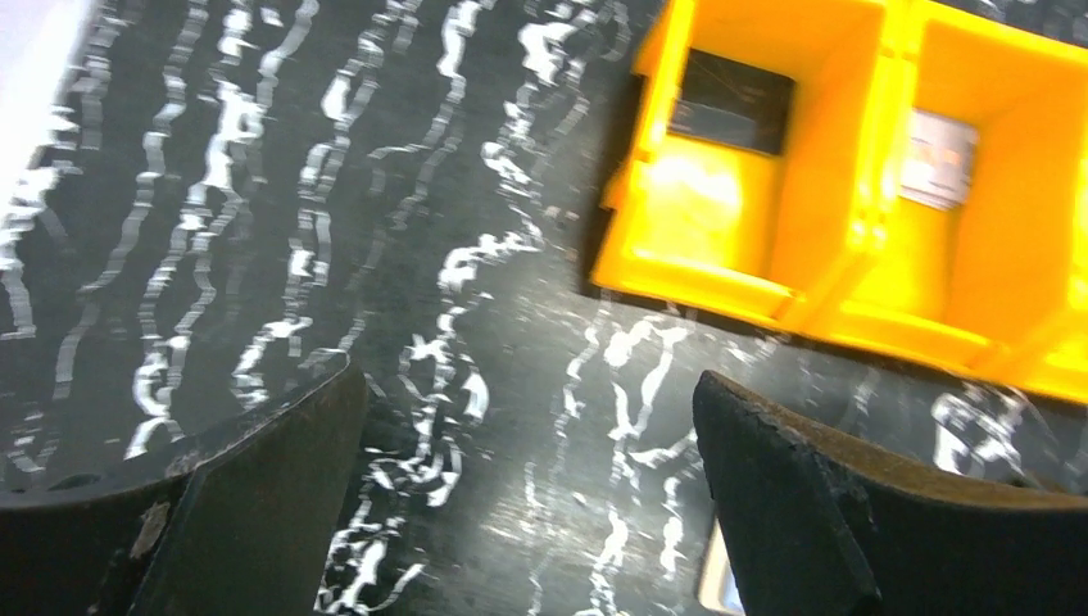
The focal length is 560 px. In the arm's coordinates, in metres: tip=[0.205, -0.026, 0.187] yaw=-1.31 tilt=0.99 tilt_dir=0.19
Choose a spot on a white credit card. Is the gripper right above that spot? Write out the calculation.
White credit card: at (938, 163)
Where the gripper would land: (495, 377)
Offset right in the picture ≈ 0.284 m
Offset up in the picture ≈ 0.137 m
Picture right, in the arm's axes = (cos(yaw), sin(yaw)) = (cos(-1.31), sin(-1.31)) = (0.258, -0.966)
Picture up, in the arm's axes = (-sin(yaw), cos(yaw)) = (0.966, 0.258)
Move = offset right × picture right + offset up × picture up = 0.284 × (0.258, -0.966) + 0.137 × (0.966, 0.258) = (0.206, -0.239) m
New position = tip + move = (0.205, -0.026) + (0.206, -0.239) = (0.411, -0.265) m
Distance to move = √(0.206² + (-0.239)²) = 0.316 m
Lined up (within 0.02 m)? 0.316 ≥ 0.02, so no
